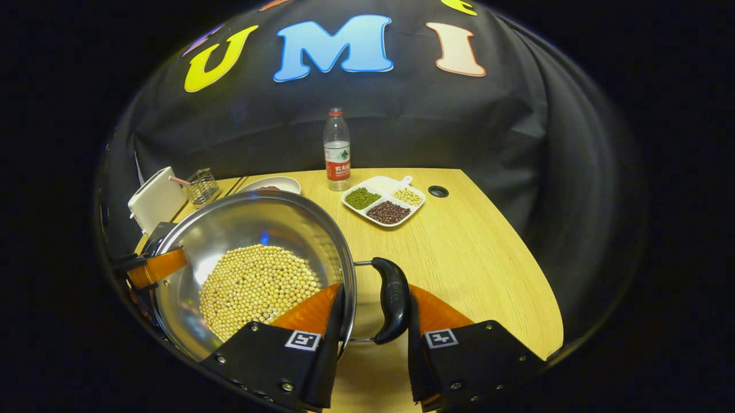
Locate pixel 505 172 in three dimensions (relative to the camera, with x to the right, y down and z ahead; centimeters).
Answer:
(49.7, -15.8, 52.3)

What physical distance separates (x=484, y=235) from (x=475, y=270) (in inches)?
4.08

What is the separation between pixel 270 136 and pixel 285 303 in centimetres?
53.8

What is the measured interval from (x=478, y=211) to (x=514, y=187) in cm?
34.7

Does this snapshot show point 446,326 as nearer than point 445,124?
Yes

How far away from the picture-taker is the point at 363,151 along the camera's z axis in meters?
0.527

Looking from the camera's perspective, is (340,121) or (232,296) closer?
(232,296)

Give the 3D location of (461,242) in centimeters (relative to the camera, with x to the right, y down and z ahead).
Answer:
(17.5, 6.8, 31.0)

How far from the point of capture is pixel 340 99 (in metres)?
0.422

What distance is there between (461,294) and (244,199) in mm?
345

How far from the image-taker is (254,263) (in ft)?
0.643

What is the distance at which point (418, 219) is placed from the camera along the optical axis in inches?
14.42

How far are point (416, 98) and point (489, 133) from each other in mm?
274

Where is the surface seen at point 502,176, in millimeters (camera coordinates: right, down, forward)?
(492, -142, 534)

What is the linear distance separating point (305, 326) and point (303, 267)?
0.434 feet

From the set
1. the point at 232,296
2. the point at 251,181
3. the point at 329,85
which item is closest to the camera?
the point at 232,296

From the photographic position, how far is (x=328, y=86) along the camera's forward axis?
391 mm

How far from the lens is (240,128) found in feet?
1.411

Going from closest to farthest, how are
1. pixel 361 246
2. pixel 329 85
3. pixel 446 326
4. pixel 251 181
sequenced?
pixel 446 326, pixel 361 246, pixel 329 85, pixel 251 181

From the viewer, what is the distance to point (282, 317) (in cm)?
7.9

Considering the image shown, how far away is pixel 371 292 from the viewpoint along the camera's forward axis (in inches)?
9.50

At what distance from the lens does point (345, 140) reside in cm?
38.6

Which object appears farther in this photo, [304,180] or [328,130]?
[304,180]
